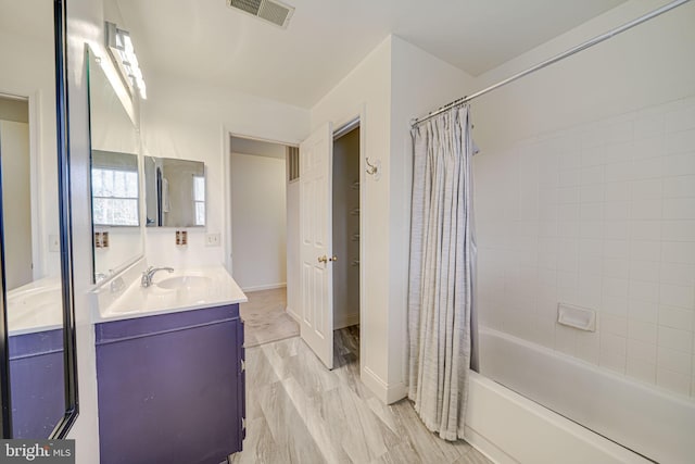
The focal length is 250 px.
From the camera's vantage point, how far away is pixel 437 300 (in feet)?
4.83

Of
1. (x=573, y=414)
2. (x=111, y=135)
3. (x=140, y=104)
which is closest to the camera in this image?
(x=111, y=135)

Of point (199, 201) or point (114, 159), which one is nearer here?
point (114, 159)

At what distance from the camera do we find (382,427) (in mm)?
1488

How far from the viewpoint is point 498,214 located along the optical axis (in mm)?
2029

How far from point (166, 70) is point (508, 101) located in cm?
271

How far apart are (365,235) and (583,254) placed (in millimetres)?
1405

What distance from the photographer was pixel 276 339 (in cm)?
258

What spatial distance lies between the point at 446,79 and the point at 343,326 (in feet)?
8.82

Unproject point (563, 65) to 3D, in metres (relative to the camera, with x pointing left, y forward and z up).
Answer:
(-1.43, 1.63, 1.10)

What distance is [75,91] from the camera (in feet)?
2.77

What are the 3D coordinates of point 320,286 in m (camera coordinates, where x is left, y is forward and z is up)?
(0.23, 2.16, -0.48)

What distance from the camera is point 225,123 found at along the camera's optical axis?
7.29ft

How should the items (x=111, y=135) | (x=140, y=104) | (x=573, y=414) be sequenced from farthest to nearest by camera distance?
1. (x=140, y=104)
2. (x=573, y=414)
3. (x=111, y=135)

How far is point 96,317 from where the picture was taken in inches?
37.8

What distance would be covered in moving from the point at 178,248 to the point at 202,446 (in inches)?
58.1

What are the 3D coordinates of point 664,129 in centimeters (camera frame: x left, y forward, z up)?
(-166, 129, 54)

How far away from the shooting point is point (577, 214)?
1590 mm

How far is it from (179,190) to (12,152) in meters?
1.72

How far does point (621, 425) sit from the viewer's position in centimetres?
135

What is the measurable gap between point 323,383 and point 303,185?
5.76 feet

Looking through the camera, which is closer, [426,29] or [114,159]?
[114,159]
